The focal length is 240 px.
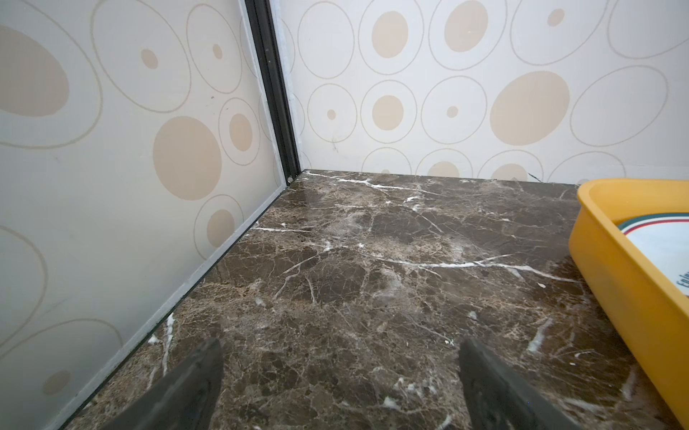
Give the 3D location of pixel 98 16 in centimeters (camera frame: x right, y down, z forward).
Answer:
(-22.8, -17.5, 22.6)

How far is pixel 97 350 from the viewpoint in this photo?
0.248 m

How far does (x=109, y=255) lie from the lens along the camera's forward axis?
252mm

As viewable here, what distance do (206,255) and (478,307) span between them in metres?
0.366

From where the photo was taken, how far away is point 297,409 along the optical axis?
17.5 cm

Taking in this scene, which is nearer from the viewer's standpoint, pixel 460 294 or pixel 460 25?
pixel 460 294

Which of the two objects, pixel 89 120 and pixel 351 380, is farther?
pixel 89 120

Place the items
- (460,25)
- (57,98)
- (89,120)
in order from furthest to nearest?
(460,25), (89,120), (57,98)

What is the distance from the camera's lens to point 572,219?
0.309m

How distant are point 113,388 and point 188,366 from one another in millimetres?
202

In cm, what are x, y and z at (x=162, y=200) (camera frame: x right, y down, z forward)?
(-22.2, -1.8, 29.9)

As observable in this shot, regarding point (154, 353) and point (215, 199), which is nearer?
point (154, 353)

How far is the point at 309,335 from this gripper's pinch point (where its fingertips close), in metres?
0.137

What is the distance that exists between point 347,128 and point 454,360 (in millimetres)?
408

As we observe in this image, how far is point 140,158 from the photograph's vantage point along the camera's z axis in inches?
10.72

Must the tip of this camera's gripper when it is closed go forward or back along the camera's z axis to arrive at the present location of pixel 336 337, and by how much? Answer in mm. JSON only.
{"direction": "forward", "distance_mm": 121}

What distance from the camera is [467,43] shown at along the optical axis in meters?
0.370

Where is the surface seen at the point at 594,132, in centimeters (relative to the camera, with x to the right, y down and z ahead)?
(39.7, -12.2, 37.7)

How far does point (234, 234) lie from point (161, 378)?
245 millimetres

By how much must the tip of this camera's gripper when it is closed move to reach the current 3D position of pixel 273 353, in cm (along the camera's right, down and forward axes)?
(-5.8, 6.1, 11.4)

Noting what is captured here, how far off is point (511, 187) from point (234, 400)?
0.439m

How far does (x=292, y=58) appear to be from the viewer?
44.9 cm

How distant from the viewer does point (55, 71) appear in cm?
20.4

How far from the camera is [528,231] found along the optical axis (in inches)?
11.79

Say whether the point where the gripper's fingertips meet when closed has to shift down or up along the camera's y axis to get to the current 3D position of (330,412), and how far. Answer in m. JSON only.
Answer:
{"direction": "down", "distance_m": 0.081}

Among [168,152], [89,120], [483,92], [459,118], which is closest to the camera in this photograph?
[89,120]

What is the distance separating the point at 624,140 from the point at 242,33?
62.9 cm
